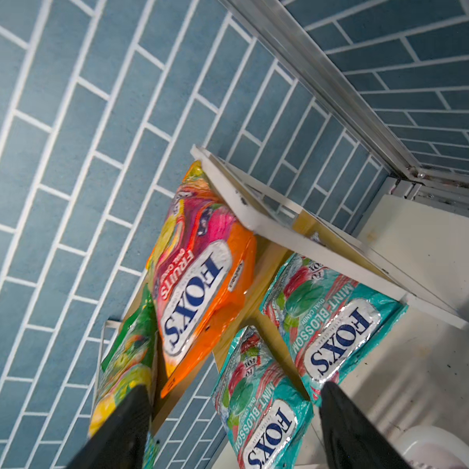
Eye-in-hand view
If the arm drove the camera straight at either of the orange candy packet at <201, 261> or the teal packet at <264, 411> at the same speed, which would leave less time to stop before impact?
=> the orange candy packet
If you ran a tape measure from the lens to each object, which of the teal packet at <264, 411> or the orange candy packet at <201, 261> would give the smaller reading?
=> the orange candy packet
